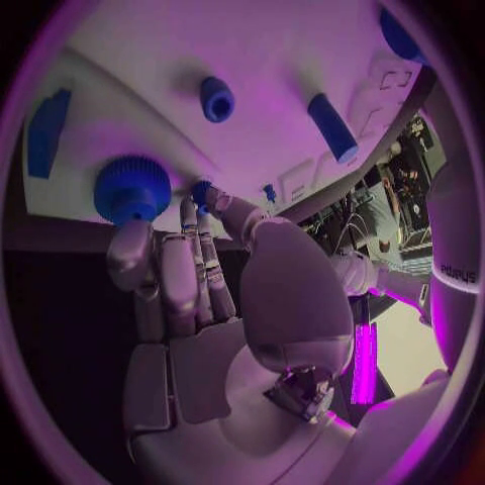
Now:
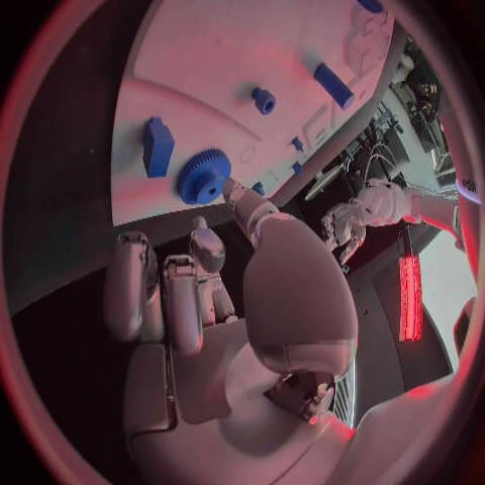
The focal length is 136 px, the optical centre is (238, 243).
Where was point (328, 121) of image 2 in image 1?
[310, 180]
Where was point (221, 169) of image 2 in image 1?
[154, 189]
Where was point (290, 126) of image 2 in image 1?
[263, 169]
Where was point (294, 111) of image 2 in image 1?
[271, 149]
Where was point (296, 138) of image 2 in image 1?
[269, 186]
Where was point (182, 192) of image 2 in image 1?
[97, 201]
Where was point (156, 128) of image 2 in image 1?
moved
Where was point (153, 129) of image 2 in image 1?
moved
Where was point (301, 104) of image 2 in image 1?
[282, 143]
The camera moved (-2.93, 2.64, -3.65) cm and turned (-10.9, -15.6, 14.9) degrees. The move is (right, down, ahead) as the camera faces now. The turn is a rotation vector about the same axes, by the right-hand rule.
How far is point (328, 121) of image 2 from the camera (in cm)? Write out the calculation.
Same point in image 1: (310, 180)
Lens distortion: too large to triangulate
Depth ≈ 18.2 cm
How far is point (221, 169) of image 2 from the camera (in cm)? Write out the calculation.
Same point in image 1: (154, 189)
Lens distortion: too large to triangulate
Depth ≈ 13.0 cm
